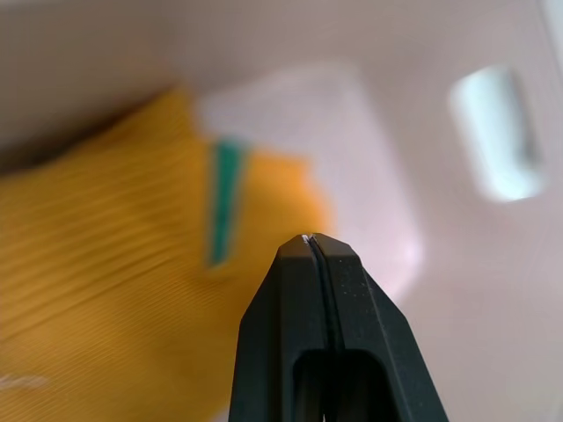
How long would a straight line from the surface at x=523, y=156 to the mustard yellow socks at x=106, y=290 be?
7.4 inches
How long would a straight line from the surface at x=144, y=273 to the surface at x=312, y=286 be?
2.0 inches
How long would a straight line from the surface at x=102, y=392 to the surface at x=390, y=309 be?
2.9 inches
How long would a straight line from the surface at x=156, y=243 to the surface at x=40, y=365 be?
1.5 inches
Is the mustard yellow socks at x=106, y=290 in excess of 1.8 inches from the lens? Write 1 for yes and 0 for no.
1
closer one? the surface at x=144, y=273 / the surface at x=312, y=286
the surface at x=312, y=286
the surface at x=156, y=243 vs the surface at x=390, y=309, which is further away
the surface at x=156, y=243
